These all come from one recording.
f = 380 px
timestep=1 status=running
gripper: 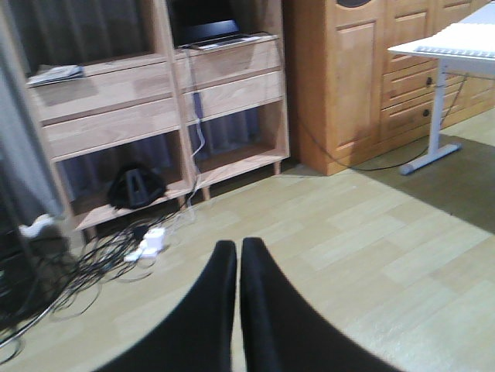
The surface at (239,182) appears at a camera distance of 2.2m.
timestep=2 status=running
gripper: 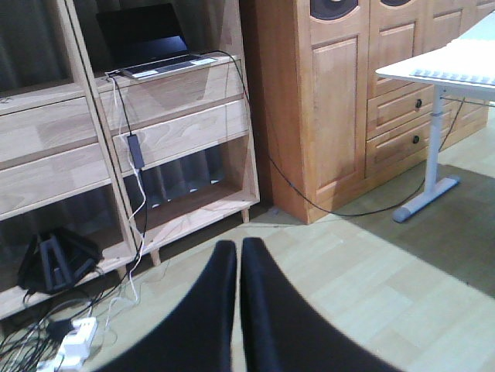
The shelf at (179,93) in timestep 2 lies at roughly 1.4m from the camera.
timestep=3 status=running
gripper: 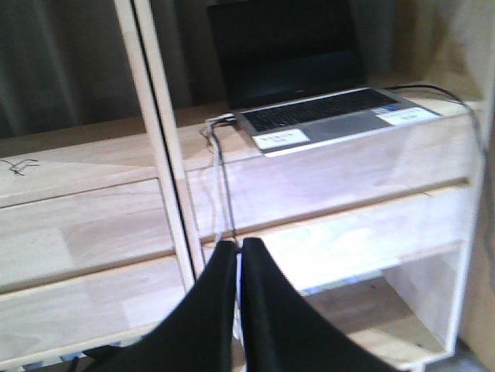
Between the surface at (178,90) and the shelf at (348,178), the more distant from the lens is the surface at (178,90).
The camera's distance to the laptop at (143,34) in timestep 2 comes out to 1.5m.
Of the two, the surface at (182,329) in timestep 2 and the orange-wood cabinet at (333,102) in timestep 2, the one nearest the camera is the surface at (182,329) in timestep 2.
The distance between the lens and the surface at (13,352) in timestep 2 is 1.3m.
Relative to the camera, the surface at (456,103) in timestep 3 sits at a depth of 0.7m.
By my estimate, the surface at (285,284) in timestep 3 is 0.1m from the camera.
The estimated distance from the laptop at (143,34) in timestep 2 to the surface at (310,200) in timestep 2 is 1.0m.
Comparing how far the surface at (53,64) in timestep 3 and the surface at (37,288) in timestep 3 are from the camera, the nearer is the surface at (37,288) in timestep 3.
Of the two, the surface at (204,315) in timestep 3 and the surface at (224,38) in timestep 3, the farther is the surface at (224,38) in timestep 3.
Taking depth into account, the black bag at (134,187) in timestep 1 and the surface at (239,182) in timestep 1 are 0.6m apart.
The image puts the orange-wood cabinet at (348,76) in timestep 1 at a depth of 1.9m.
